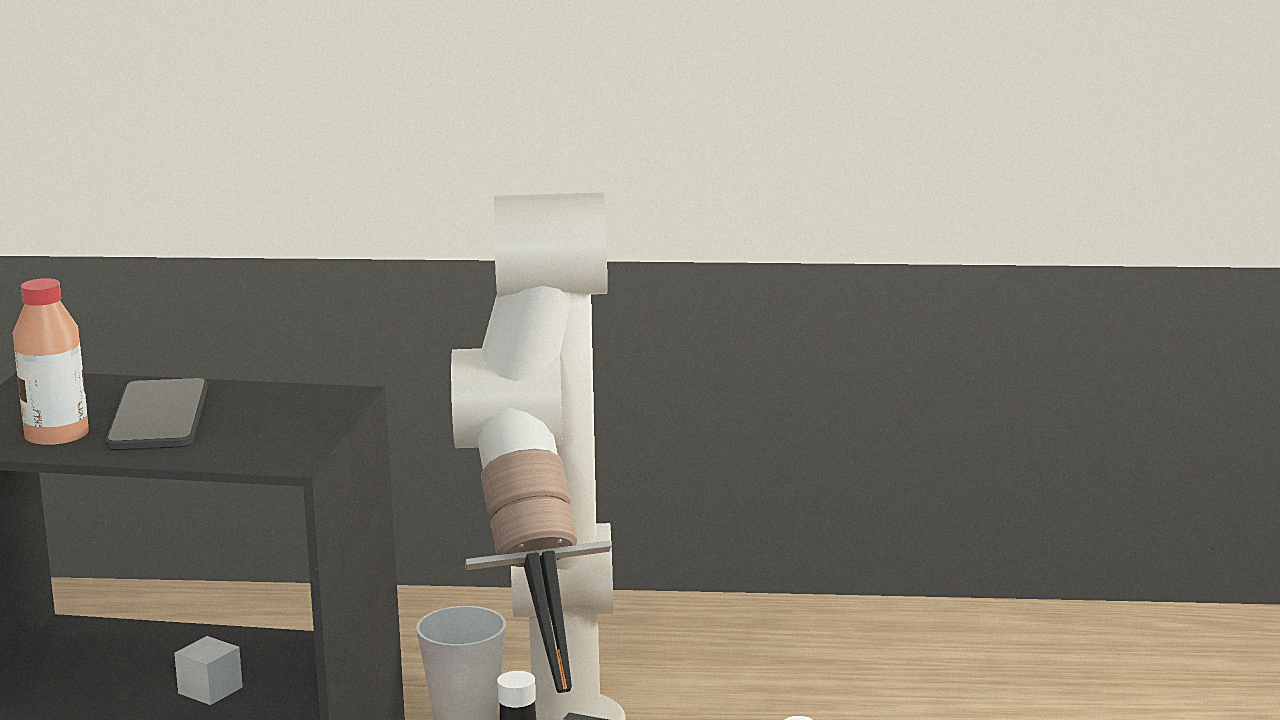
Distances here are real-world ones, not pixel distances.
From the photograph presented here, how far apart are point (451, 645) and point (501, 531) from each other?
32.8 cm

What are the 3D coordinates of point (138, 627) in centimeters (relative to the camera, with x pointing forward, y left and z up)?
(211.4, 44.9, -24.0)

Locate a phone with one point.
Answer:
[157,414]

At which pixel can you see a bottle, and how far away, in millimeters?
(49, 367), 1876 millimeters

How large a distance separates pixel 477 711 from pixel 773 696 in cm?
31.6

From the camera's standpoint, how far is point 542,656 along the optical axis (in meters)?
2.327

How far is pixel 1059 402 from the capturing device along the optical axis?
5.510m

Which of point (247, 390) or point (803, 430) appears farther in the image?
point (803, 430)

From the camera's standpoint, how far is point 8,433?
6.306ft

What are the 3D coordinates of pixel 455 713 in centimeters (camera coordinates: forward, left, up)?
(240.0, 18.8, -35.9)

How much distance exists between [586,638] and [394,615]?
30.7 cm

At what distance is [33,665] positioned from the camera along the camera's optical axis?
2048mm

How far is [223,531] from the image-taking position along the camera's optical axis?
16.064 feet

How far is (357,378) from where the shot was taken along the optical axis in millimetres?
5755

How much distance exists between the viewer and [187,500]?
5055 millimetres

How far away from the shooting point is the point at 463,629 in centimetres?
245.0

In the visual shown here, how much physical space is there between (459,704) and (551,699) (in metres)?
0.112

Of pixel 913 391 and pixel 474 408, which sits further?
pixel 913 391

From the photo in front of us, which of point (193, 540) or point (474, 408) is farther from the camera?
point (193, 540)
